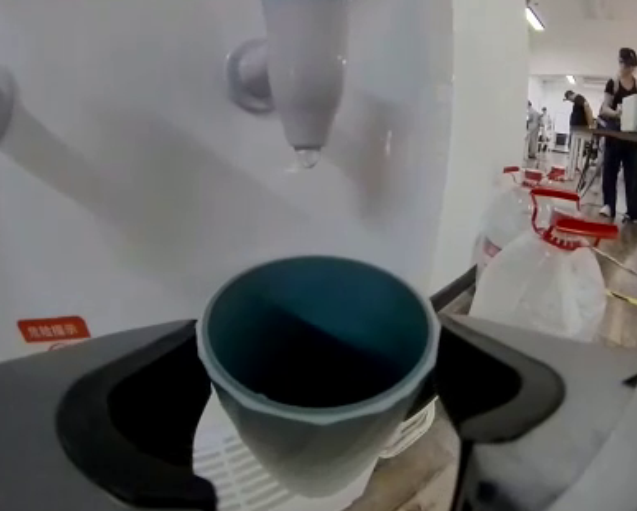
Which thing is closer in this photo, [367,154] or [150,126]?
[150,126]

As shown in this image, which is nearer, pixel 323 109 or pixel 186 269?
pixel 323 109

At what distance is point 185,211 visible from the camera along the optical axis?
3.83 inches

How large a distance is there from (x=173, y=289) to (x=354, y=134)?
11.7 centimetres

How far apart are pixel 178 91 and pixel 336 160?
79mm

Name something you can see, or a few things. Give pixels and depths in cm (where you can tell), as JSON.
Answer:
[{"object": "teal cup", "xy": [318, 381]}, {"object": "blue tap", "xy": [302, 68], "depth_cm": 4.9}]

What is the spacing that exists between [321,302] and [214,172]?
0.071 metres

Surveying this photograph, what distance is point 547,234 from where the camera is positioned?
1.110 feet

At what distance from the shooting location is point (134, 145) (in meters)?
0.076

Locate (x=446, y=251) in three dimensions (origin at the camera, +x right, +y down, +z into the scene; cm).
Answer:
(42.4, -0.1, 77.9)

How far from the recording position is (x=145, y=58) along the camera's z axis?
6.1 cm

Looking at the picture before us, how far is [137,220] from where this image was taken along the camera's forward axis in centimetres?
9.0

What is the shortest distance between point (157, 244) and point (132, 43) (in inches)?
3.20

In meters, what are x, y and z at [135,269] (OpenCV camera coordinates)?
(-0.081, 0.010, 0.099)

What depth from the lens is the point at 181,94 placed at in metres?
0.074

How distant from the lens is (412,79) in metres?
0.098

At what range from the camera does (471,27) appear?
1.476ft

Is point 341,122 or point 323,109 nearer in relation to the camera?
point 323,109
